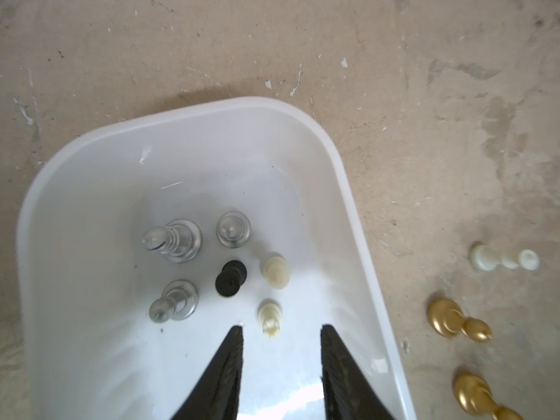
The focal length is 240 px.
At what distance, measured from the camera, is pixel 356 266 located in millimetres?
125

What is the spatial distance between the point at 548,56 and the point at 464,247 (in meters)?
0.20

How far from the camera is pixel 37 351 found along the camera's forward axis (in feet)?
0.35

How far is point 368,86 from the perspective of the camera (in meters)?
0.21

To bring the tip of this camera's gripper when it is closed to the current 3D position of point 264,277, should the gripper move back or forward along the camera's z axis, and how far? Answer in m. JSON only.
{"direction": "forward", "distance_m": 0.080}

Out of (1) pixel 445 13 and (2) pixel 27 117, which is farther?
(1) pixel 445 13

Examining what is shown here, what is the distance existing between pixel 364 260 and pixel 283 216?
0.08m

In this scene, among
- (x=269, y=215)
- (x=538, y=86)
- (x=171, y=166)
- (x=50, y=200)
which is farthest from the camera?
(x=538, y=86)

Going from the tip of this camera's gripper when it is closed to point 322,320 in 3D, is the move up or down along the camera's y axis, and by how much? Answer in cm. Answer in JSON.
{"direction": "down", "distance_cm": 2.7}

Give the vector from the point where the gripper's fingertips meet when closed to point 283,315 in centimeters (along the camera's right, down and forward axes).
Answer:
(0.1, 2.4, 7.9)

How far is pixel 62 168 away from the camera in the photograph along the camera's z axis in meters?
0.12

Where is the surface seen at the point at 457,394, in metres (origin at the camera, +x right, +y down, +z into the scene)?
(0.130, 0.126, 0.171)

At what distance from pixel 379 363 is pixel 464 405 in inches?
4.19

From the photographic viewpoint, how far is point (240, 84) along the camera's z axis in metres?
0.20

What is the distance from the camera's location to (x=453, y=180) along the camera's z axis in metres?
0.20

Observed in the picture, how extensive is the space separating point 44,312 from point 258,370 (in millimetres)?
126

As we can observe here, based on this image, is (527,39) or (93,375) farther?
(527,39)

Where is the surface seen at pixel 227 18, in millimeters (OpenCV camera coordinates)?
(-47, -161, 210)

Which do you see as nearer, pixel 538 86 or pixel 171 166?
pixel 171 166

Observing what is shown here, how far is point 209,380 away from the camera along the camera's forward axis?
0.07 meters

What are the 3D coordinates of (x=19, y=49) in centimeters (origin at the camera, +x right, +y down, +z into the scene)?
(-21.6, -12.5, 19.6)

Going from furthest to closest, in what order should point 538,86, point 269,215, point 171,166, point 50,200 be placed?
point 538,86
point 269,215
point 171,166
point 50,200

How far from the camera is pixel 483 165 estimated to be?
0.661 ft

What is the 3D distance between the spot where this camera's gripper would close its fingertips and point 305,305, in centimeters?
8.4

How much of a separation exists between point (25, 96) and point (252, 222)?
8.15 inches

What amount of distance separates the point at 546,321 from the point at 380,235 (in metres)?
0.15

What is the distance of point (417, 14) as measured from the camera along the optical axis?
0.22 m
